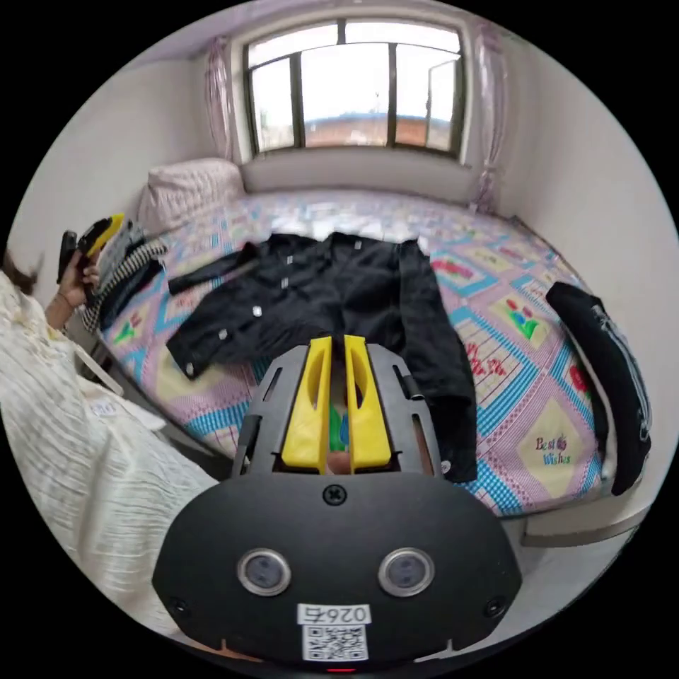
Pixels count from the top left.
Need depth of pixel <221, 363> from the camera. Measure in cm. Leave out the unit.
33.8
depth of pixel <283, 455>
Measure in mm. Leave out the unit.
61
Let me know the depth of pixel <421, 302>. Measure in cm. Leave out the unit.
38.3
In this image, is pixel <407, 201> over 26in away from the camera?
Yes
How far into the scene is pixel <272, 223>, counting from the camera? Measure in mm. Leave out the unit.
856
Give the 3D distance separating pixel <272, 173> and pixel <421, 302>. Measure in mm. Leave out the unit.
2208
